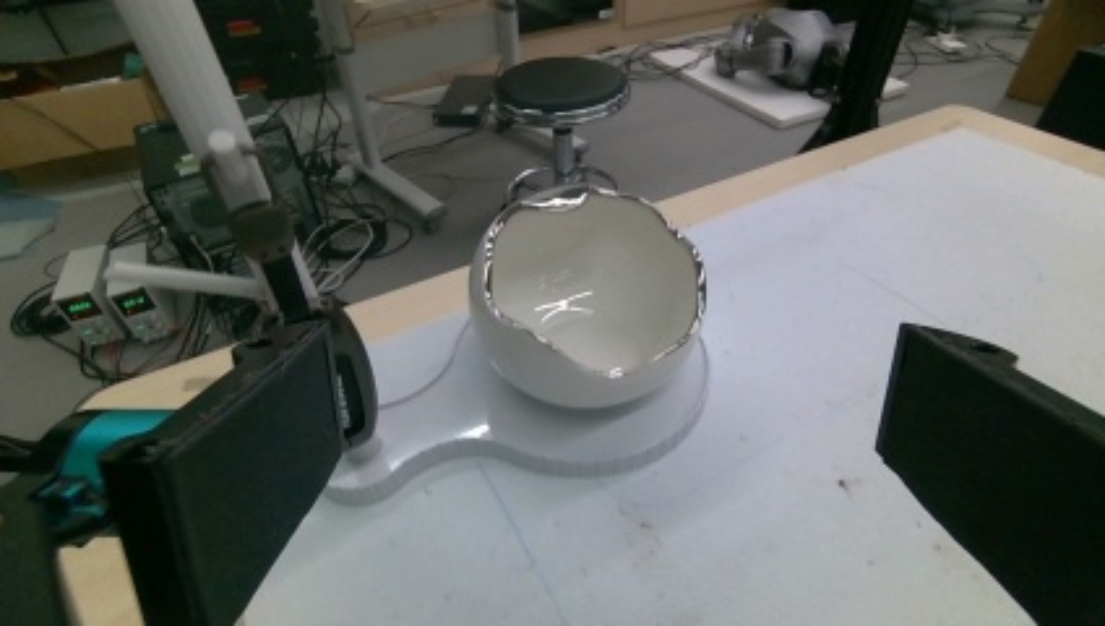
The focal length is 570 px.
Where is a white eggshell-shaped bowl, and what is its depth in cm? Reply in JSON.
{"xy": [587, 272], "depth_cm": 36.7}
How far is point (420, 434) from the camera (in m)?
0.329
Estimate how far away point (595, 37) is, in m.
2.659
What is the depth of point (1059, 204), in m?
0.515
